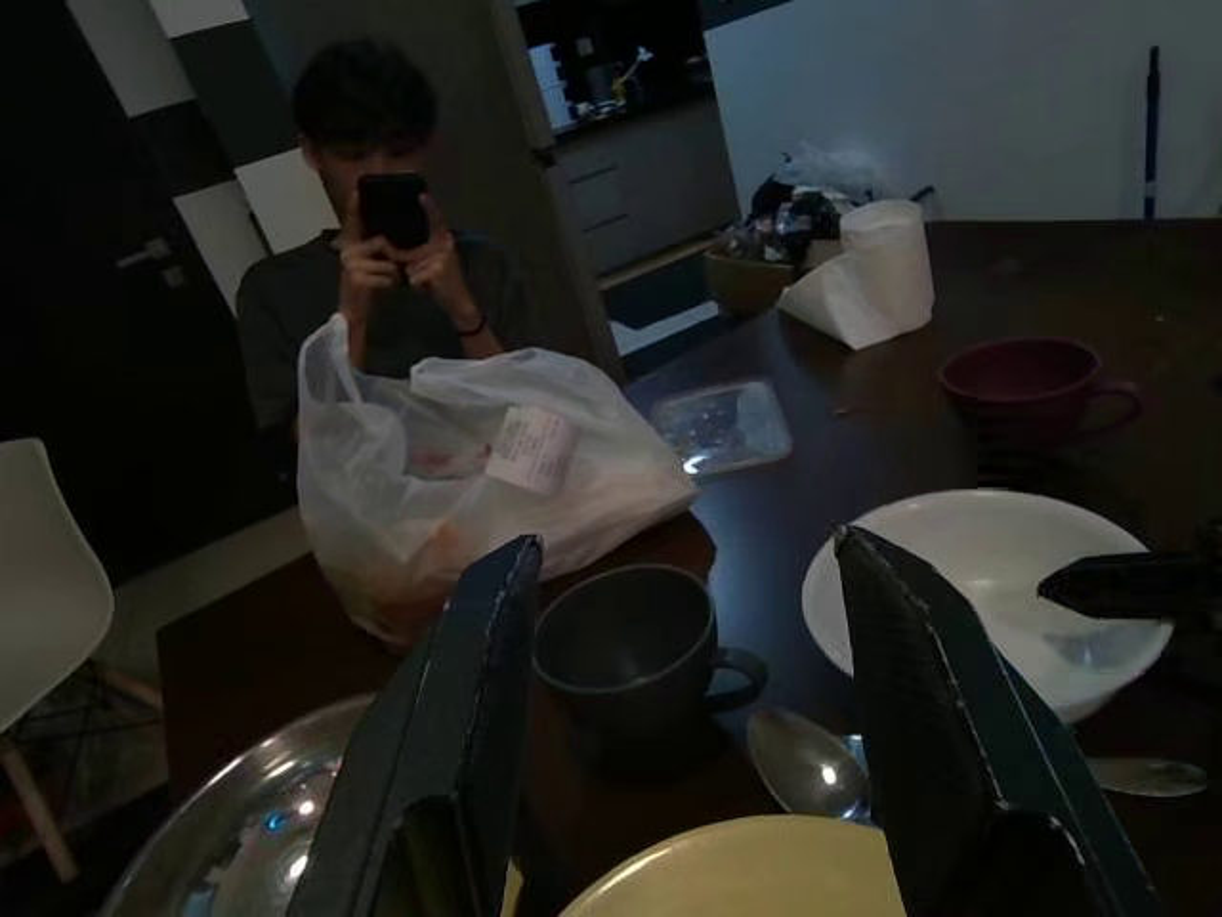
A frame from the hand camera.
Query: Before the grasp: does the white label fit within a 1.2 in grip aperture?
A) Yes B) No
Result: B
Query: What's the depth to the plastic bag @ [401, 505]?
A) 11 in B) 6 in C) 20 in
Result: C
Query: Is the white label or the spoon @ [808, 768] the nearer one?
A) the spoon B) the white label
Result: A
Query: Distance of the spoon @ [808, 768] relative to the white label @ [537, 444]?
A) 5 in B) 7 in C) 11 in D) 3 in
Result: C
